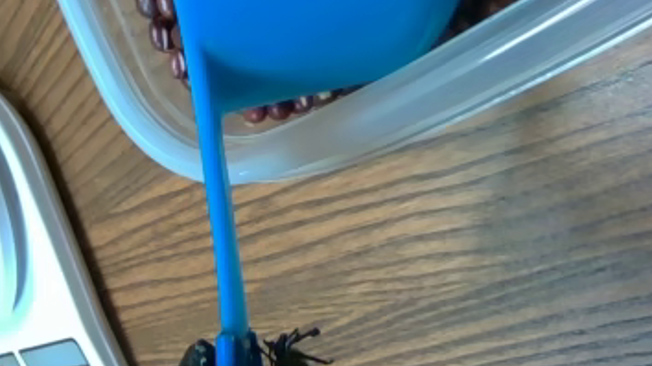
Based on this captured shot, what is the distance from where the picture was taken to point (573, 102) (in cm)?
15.4

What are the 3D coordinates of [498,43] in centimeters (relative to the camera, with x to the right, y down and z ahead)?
(2.6, -2.2, 9.5)

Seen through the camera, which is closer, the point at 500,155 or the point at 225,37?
the point at 225,37

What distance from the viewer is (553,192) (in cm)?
16.3

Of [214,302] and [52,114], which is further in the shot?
[52,114]

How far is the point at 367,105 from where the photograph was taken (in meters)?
0.109

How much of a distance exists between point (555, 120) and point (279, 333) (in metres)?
0.129

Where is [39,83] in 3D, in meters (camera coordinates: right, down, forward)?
(-0.143, -0.049, 0.283)

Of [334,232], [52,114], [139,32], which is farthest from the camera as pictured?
[52,114]

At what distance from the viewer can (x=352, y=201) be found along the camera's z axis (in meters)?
0.198

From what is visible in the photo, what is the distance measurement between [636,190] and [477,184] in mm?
39

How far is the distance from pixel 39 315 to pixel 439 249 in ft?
0.705

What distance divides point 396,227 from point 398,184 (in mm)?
14

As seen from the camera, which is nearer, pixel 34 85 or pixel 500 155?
pixel 500 155

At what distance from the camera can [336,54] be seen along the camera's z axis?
104 millimetres

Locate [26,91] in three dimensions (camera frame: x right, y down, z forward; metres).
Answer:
(-0.154, -0.047, 0.291)

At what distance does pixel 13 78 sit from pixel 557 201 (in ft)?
0.872

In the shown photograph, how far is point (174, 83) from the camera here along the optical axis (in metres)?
0.145

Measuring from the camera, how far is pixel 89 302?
0.923 feet

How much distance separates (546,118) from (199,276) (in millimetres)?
153

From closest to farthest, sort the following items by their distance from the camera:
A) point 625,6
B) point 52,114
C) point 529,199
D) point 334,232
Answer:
point 625,6, point 529,199, point 334,232, point 52,114

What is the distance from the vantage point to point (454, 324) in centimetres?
18.9

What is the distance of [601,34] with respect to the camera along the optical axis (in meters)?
0.089
